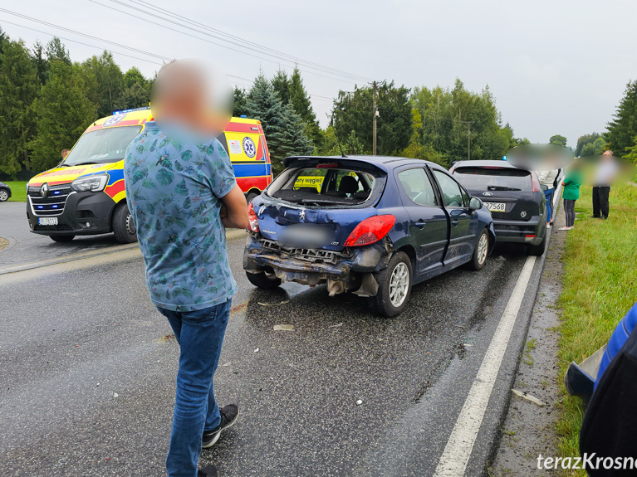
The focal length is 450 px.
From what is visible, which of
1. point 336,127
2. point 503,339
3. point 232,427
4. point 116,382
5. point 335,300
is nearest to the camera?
point 232,427

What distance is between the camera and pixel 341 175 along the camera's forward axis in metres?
5.32

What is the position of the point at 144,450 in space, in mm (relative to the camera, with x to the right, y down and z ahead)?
(-998, 1216, 2596)

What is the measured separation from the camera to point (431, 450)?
2.63 metres

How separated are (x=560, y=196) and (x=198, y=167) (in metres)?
23.2

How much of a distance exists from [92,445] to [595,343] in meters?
3.84

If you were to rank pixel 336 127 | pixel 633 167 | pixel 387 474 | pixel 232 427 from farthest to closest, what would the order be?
pixel 336 127 > pixel 633 167 > pixel 232 427 > pixel 387 474

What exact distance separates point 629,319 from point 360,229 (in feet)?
11.6

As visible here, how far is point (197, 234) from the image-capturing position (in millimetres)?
2055

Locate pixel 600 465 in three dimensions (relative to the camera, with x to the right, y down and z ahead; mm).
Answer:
(545, 439, 880)

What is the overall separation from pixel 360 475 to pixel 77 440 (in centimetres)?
168

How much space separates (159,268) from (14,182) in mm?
48294

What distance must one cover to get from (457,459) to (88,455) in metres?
2.06

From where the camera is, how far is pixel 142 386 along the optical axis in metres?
3.34

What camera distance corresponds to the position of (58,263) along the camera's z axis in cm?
743

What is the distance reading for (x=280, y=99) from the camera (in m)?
30.9

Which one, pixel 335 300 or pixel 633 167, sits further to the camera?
pixel 633 167

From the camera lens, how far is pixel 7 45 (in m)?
45.5

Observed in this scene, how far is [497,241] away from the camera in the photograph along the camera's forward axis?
8.42 meters

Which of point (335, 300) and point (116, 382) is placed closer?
point (116, 382)

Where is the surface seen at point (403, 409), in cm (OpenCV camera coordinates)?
(57, 115, 306)

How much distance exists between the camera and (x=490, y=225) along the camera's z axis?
7.11 meters

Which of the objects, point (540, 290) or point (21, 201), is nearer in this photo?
point (540, 290)
